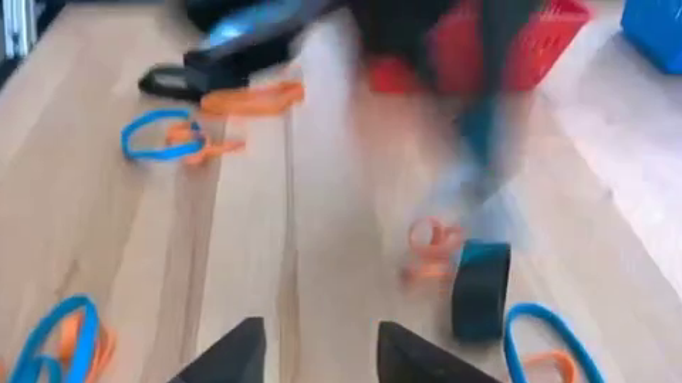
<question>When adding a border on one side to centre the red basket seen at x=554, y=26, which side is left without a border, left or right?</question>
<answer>left</answer>
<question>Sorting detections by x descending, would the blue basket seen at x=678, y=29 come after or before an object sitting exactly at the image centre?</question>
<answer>before</answer>
